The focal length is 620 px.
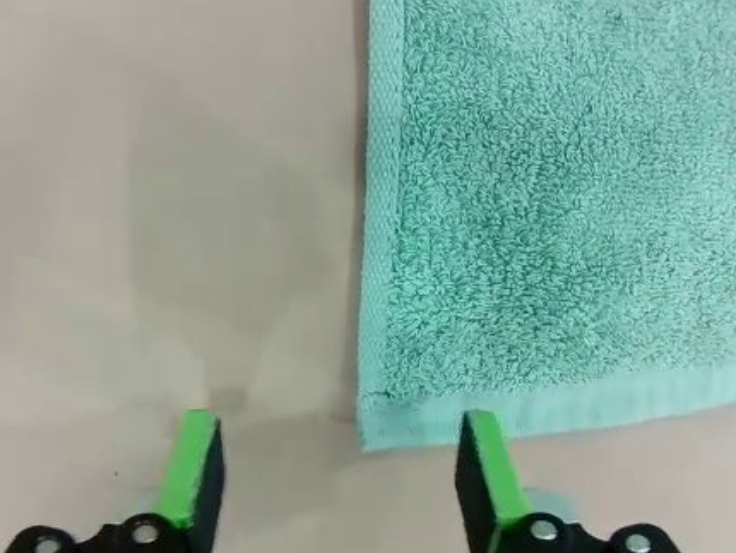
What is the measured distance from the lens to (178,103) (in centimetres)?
13.2

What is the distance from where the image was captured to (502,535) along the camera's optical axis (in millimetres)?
100

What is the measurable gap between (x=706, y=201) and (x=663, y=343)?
4.6 centimetres

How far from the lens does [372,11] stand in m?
0.133

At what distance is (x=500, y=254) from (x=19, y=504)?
0.519ft

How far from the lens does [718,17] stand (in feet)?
0.483

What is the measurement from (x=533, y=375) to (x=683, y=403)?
2.50 inches

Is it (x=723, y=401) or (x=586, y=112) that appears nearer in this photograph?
(x=586, y=112)

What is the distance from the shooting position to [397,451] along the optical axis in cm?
17.4

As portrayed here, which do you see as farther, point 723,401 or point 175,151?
point 723,401

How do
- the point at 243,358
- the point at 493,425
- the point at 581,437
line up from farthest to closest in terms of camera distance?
the point at 581,437 > the point at 243,358 > the point at 493,425

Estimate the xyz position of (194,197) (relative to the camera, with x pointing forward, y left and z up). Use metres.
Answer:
(0.140, 0.040, 0.019)

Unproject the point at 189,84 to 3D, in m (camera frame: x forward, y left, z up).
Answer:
(0.131, 0.040, 0.043)

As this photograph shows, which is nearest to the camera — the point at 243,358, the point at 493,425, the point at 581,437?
the point at 493,425

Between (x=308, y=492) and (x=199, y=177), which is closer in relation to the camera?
(x=199, y=177)

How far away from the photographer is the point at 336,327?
157mm

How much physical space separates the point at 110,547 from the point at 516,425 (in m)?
0.122

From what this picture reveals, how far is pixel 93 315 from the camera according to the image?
0.475 ft

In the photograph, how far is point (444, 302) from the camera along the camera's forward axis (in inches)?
6.28

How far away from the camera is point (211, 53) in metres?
0.130

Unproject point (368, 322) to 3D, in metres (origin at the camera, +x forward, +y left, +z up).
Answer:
(0.158, 0.000, -0.012)

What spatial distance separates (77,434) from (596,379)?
5.96 inches

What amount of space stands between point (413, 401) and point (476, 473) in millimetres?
50
